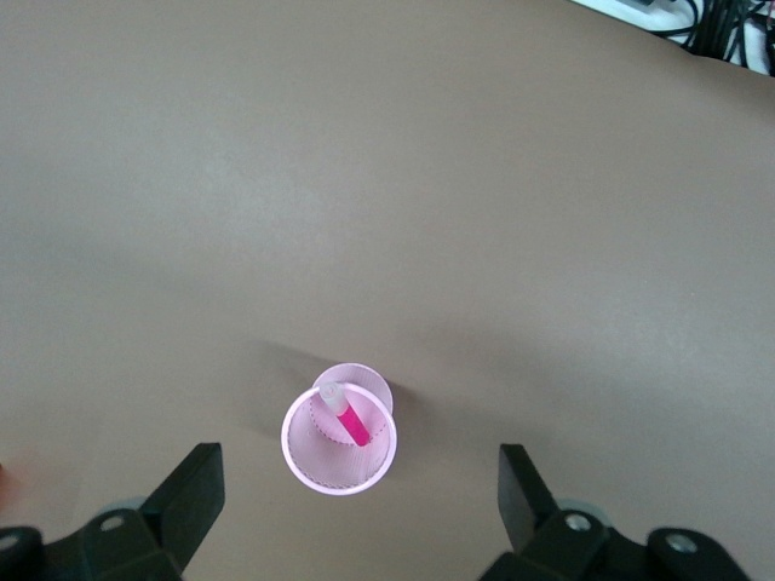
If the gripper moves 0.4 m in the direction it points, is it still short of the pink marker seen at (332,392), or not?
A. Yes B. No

B

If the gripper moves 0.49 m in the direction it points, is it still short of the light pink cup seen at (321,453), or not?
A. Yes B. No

B

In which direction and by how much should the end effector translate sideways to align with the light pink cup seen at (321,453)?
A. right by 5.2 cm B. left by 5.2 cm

B

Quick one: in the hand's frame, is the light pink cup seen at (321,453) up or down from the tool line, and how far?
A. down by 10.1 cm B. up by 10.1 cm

A

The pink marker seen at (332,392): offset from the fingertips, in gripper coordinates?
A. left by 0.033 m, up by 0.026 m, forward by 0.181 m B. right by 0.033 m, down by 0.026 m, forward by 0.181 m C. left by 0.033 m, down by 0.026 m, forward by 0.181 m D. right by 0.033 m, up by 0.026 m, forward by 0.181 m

C

